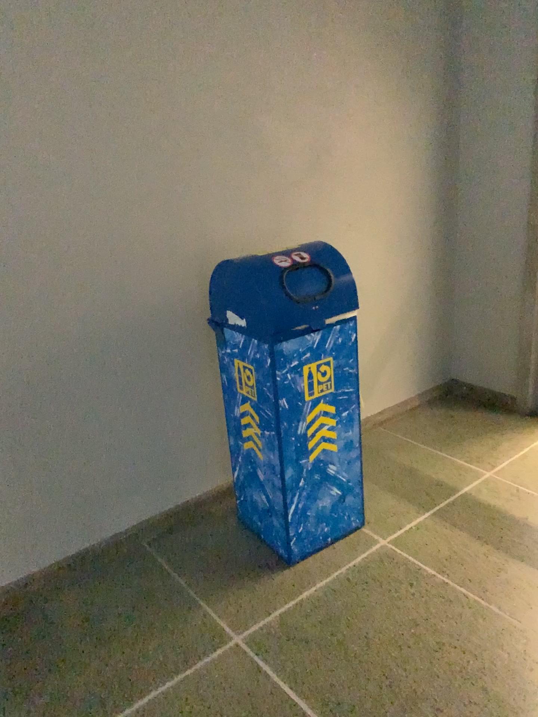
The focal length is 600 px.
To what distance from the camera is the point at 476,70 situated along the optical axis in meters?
2.81

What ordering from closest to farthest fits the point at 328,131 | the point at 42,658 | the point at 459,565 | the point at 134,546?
1. the point at 42,658
2. the point at 459,565
3. the point at 134,546
4. the point at 328,131

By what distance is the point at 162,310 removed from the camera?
2.21 meters

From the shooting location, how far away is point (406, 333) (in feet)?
10.2

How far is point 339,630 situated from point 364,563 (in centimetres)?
32

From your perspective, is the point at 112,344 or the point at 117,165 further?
the point at 112,344

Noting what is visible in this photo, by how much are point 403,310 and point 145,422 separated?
148 cm

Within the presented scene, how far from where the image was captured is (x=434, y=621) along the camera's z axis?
1841mm

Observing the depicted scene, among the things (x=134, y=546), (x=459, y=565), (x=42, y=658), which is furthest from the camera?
(x=134, y=546)

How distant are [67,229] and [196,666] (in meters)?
1.40

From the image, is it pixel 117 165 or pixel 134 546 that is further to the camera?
pixel 134 546

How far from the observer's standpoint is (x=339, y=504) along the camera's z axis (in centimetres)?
218

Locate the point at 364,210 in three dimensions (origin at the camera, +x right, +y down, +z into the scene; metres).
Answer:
(0.44, -0.64, 2.73)

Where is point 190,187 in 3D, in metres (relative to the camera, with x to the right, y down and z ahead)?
(-0.28, -0.59, 2.17)

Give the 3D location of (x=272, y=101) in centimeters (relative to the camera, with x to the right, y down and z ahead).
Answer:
(2, -96, 230)

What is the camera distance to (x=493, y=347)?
10.4 feet

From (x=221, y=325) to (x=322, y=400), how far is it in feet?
1.41

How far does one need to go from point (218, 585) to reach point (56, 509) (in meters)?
0.64

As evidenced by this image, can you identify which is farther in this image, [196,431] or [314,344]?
[196,431]

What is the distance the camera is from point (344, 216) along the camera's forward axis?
8.75ft

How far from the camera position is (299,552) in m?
2.17

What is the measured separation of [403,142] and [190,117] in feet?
3.76

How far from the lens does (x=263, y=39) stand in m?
2.22
